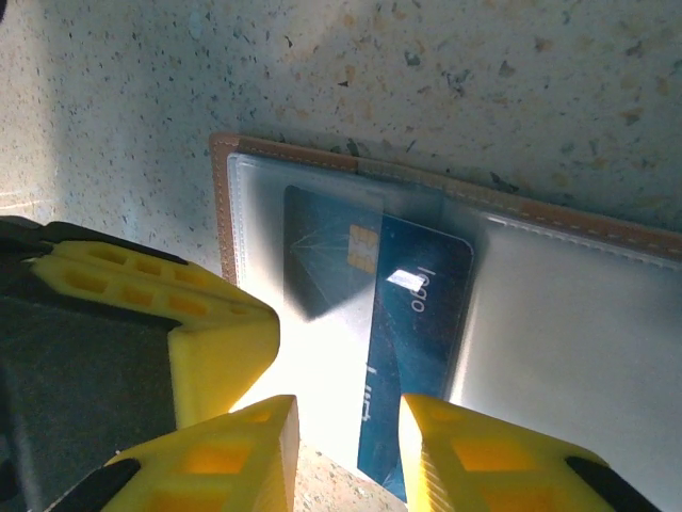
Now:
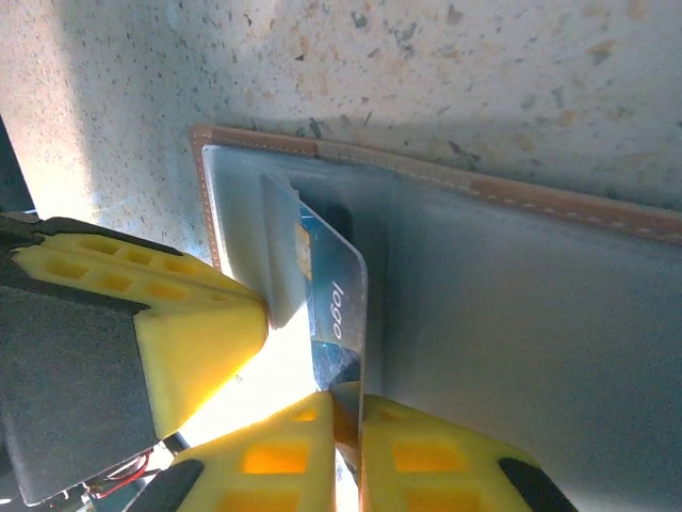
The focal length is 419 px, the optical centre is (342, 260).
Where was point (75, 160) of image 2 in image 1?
[37, 152]
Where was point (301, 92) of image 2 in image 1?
[341, 114]
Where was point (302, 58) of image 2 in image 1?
[346, 84]
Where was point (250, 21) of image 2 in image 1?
[291, 44]
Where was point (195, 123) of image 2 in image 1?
[210, 129]
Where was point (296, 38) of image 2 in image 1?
[342, 66]
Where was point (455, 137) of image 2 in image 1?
[496, 169]
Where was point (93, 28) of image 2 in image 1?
[86, 21]
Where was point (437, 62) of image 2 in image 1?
[486, 105]
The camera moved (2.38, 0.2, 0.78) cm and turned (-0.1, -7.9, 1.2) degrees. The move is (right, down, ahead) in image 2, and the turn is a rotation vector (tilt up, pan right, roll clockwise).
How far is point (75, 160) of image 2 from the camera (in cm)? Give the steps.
Same point in image 1: (37, 152)
Lens distortion: small
With the camera's turn undone = (37, 152) rotated by (0.1, 7.9, -1.2) degrees = (116, 166)
Disparity in x = 116 - 75 = 41 px
Pixels from centre = 116 - 342 = -226 px
Depth = (focal length * move right - pixels from centre * move ahead) / disparity = (419 * 2.38 - (-226) * 0.78) / 41 = (997.22 - (-176.28)) / 41 = 1173.5 / 41 = 28.6 cm
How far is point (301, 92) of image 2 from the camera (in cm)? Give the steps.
Same point in image 1: (341, 114)
Lens distortion: small
With the camera's turn undone = (341, 114) rotated by (0.1, 7.9, -1.2) degrees = (396, 111)
Disparity in x = 396 - 301 = 95 px
Pixels from centre = 396 - 342 = 54 px
Depth = (focal length * move right - pixels from centre * move ahead) / disparity = (419 * 2.38 - 54 * 0.78) / 95 = (997.22 - 42.12) / 95 = 955.1 / 95 = 10.1 cm
